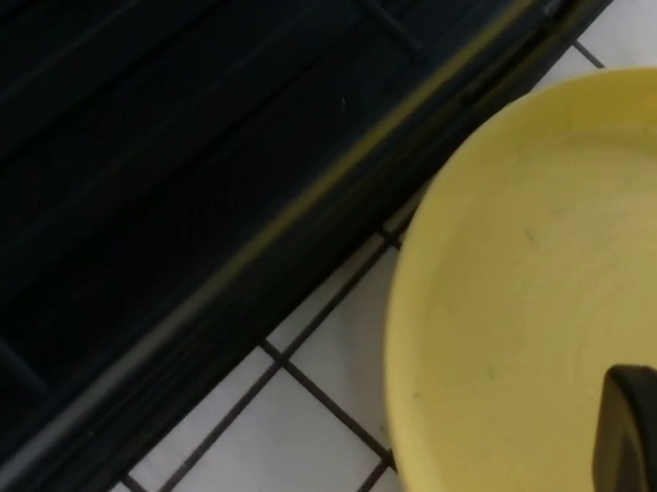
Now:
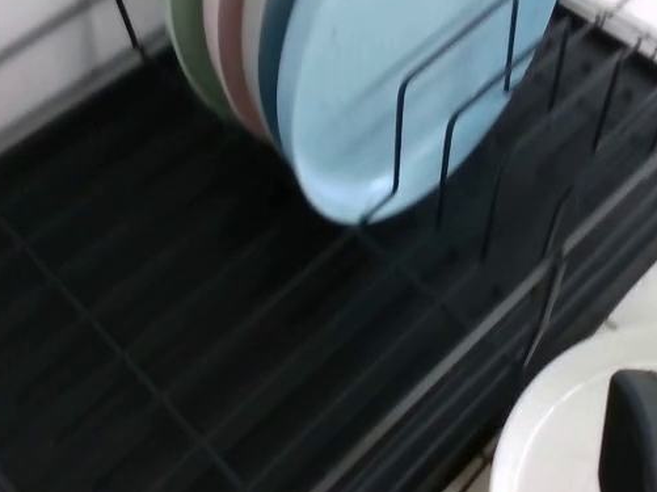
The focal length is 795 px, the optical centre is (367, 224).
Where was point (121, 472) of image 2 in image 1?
out of view
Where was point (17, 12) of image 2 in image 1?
out of view
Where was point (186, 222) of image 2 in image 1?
out of view
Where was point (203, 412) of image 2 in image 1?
out of view
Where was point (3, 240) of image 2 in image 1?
out of view
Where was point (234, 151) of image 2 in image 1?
out of view
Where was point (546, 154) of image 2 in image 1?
out of view
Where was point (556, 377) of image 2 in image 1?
[509, 123]
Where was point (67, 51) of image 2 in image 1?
out of view
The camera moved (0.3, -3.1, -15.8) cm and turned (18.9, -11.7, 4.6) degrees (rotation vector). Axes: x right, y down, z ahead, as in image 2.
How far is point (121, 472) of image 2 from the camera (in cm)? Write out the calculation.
In image 1: out of view, so can't triangulate
Depth by eye ≈ 36.0 cm
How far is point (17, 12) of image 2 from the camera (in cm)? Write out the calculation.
In image 1: out of view, so can't triangulate
Depth by eye ≈ 41.2 cm
